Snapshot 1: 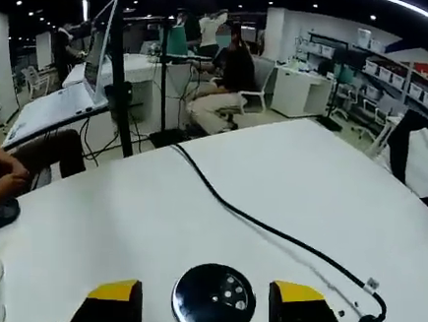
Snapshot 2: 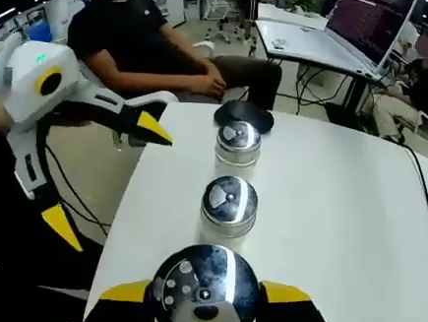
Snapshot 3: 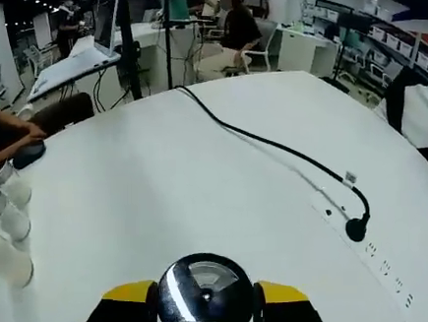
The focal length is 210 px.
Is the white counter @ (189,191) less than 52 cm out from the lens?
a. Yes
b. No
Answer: a. Yes
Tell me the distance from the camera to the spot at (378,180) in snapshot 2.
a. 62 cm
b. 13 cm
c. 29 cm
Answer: c. 29 cm
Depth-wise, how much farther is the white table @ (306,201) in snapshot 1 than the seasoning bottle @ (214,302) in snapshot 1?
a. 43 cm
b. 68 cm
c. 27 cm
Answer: c. 27 cm
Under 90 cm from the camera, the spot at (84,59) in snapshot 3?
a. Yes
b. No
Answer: a. Yes
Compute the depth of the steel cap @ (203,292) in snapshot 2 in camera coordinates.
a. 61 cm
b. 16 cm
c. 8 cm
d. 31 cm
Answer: c. 8 cm
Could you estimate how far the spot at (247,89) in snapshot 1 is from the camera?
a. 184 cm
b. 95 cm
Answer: a. 184 cm
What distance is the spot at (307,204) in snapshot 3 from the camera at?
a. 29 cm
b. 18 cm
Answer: a. 29 cm
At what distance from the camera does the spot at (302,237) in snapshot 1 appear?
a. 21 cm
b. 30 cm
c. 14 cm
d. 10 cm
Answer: b. 30 cm
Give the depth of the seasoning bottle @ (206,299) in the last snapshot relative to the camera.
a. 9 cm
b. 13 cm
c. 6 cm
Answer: a. 9 cm
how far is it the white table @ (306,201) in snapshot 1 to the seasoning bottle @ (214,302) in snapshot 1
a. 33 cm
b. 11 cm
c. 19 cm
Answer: a. 33 cm
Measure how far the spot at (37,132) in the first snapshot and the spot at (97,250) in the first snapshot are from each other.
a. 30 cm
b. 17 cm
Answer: a. 30 cm
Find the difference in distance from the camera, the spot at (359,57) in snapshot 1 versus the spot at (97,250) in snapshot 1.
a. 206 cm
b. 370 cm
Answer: a. 206 cm
